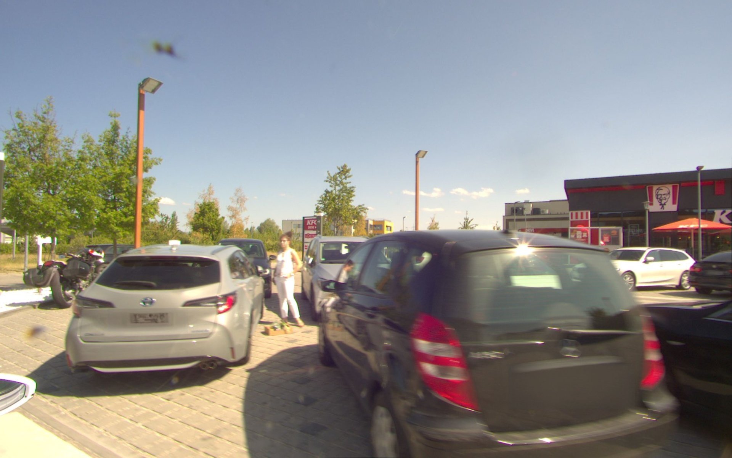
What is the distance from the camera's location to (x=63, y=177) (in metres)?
9.74

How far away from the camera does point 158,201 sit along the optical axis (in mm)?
12125

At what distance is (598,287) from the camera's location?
7.77 ft

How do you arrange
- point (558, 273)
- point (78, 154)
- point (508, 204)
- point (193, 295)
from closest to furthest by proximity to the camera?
point (558, 273) → point (193, 295) → point (78, 154) → point (508, 204)

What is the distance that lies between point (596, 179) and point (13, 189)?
33688mm

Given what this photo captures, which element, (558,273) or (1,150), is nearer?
(558,273)

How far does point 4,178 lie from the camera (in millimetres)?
7867

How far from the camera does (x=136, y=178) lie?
11.9m

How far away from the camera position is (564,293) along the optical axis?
277 centimetres

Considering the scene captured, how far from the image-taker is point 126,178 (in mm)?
11119

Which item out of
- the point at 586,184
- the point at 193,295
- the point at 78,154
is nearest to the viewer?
the point at 193,295

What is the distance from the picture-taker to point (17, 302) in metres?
7.94

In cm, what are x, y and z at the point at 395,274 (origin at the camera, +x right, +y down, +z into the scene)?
(21, 26, 265)

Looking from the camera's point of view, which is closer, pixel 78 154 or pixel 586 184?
pixel 78 154

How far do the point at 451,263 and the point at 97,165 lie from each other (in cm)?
1328

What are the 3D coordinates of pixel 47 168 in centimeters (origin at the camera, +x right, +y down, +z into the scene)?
(-804, -163, 943)

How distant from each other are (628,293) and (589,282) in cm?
28

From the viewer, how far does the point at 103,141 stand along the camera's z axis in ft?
37.9

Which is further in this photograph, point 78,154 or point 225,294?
point 78,154

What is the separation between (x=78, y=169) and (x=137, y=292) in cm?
915

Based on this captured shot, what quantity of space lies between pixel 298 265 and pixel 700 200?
2639 cm

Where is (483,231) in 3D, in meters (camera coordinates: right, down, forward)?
(0.86, -0.03, 2.75)

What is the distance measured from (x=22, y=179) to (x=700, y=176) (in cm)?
3150
